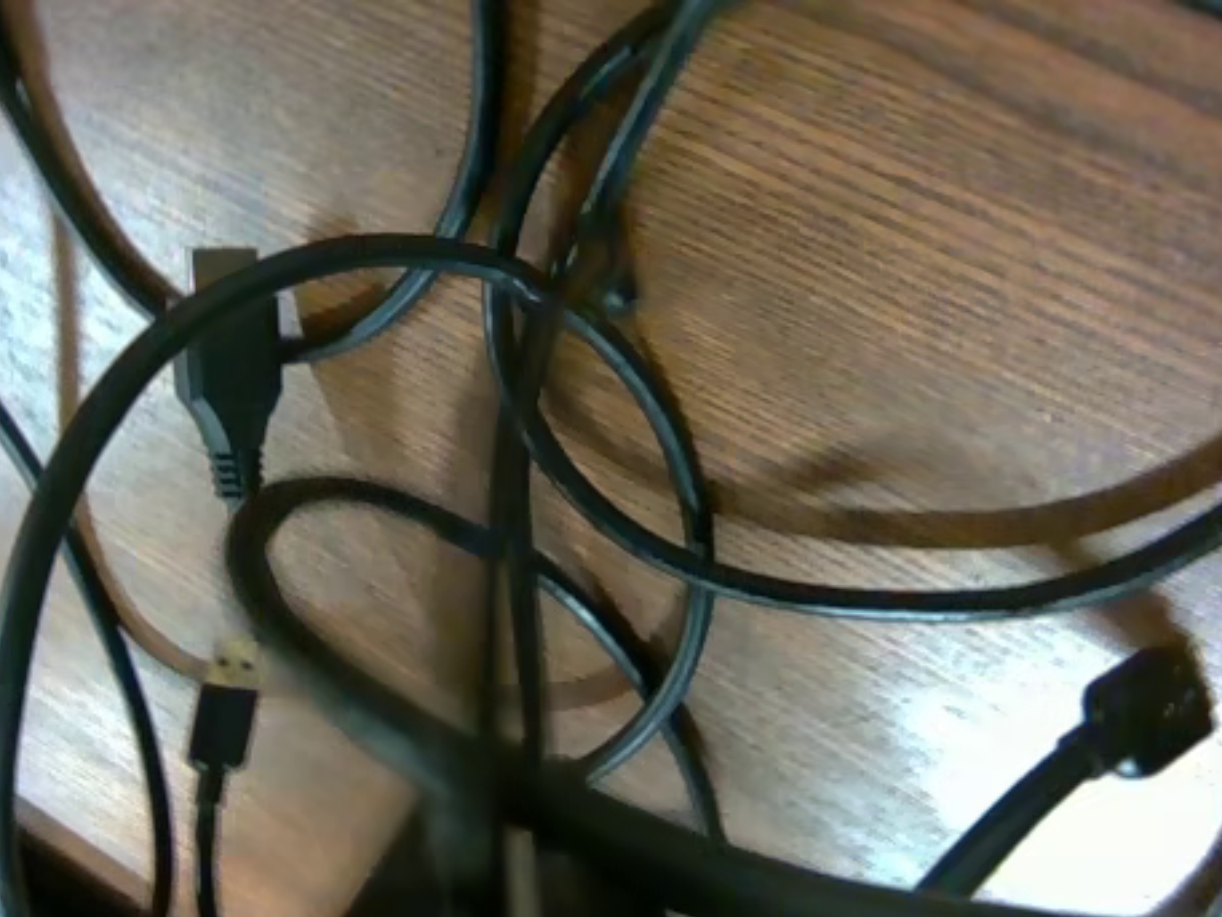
1. In OpenGL-style texture coordinates with v = 0 at the bottom of the image, which has the smaller v, the small black plug at column 1148, row 696 or the smaller plug at column 228, row 372?
the small black plug
2. If the small black plug at column 1148, row 696 is struck on the side facing away from the smaller plug at column 228, row 372, which way does it get knocked from the camera's view, right or left?
left
3. To place a cup beside the small black plug at column 1148, row 696 on the side away from the smaller plug at column 228, row 372, should it go right or left of the small black plug at column 1148, row 696 in the image?
right
